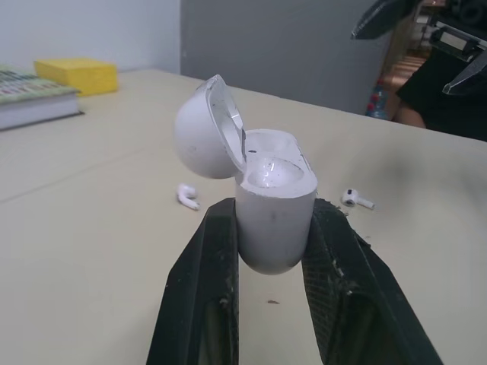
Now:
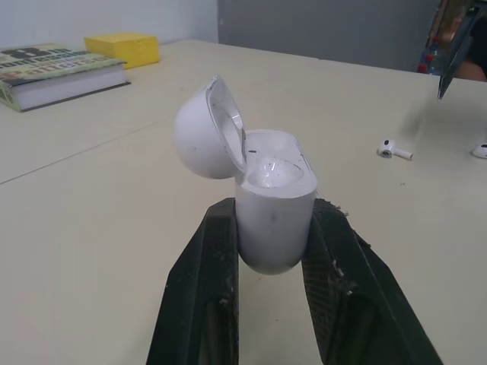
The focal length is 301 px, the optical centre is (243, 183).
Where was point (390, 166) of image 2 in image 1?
[354, 216]
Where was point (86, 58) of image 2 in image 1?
[34, 83]
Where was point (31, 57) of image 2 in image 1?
out of view
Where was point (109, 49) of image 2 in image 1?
[62, 75]
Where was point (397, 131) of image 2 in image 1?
[358, 178]
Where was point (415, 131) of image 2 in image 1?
[374, 177]
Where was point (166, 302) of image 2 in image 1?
on the gripper
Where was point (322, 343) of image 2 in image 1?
on the gripper
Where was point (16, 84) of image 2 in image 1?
out of view
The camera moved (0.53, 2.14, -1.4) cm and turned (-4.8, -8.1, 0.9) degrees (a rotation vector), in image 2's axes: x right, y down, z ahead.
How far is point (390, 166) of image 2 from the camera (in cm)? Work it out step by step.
In image 1: (354, 216)
Lens distortion: small
With the camera's turn undone = (354, 216) rotated by (4.8, 8.1, -0.9) degrees = (405, 190)
Parallax in y = 190 - 166 = 24 px
Pixels from centre = 190 - 183 = 7 px
Depth = (focal length · move down - pixels from centre · move ahead) / parallax = (301 · 2.14 - 7 · (-1.4)) / 24 = (644.14 - (-9.8)) / 24 = 653.94 / 24 = 27.2 cm
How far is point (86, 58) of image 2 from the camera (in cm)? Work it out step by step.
In image 1: (34, 83)
Lens distortion: small
With the camera's turn undone = (34, 83) rotated by (4.8, 8.1, -0.9) degrees = (85, 67)
Parallax in y = 67 - 58 = 9 px, too small to triangulate
Estimated depth ≈ 48.5 cm
